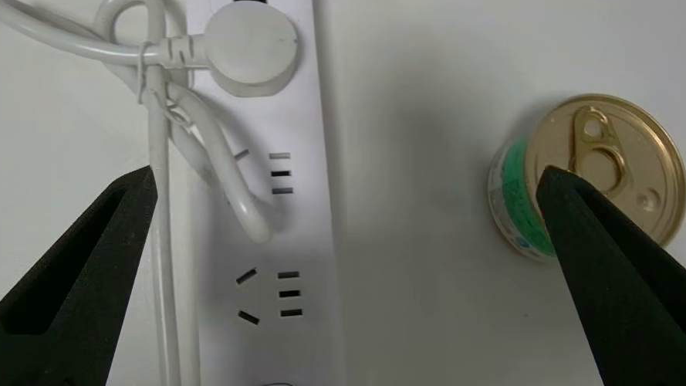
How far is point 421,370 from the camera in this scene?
0.691ft

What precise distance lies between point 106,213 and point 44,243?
0.386ft

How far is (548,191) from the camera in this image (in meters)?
0.115

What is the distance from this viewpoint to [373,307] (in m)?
0.212

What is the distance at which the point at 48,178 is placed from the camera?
192 mm

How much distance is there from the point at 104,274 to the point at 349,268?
0.138 metres

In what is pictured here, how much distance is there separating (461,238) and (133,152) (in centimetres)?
14.6

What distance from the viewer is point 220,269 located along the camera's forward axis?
6.65 inches

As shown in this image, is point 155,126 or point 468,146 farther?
point 468,146

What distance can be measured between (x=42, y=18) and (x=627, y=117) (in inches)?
9.68

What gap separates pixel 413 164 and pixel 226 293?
10.6cm

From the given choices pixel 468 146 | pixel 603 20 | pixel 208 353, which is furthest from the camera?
pixel 603 20

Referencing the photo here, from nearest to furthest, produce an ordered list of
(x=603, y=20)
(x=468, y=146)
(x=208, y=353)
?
(x=208, y=353) < (x=468, y=146) < (x=603, y=20)

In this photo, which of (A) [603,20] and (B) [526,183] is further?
(A) [603,20]

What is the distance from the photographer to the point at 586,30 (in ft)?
0.876

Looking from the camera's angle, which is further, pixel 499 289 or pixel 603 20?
pixel 603 20

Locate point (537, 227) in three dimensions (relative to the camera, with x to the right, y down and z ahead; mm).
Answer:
(76, 14, 202)

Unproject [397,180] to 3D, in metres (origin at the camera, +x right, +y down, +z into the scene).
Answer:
(0.024, -0.006, 0.227)

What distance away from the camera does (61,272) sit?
0.265 feet

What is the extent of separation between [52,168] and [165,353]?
87 mm

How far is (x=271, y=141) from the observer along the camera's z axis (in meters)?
0.182

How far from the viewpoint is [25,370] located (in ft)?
0.205

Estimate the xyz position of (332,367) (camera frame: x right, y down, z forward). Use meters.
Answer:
(-0.004, 0.059, 0.170)
